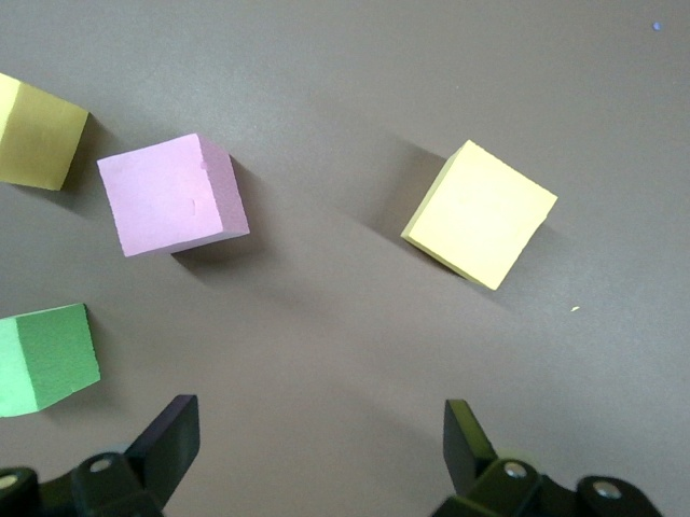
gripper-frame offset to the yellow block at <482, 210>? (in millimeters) 85 mm to the right; 85 mm up; 77 mm forward
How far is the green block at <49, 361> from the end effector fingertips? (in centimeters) Roughly 21.3 cm
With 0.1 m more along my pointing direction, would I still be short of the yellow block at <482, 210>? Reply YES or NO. NO
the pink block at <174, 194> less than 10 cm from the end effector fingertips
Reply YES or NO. NO
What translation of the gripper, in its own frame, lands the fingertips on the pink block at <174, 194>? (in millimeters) 91 mm to the left; 95 mm up; 87 mm forward
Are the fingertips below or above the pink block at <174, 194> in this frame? Below
